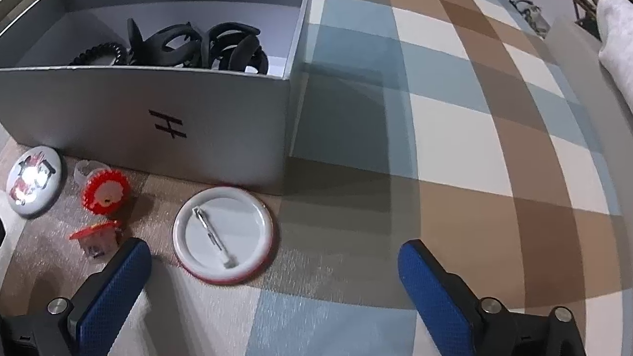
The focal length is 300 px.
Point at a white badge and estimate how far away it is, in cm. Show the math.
Pixel: (226, 235)
Edges: (175, 220), (273, 253)
Apparent size = √((273 − 175)² + (253 − 220)²) = 103 px
Real size ≈ 4.1 cm
Depth = focal length × real size ÷ apparent size = 300 × 4.1 ÷ 103 = 11.9 cm
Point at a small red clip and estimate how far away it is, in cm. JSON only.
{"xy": [97, 238], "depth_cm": 10.0}
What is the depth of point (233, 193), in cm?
12.1
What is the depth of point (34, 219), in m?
0.114
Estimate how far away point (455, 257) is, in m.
0.110
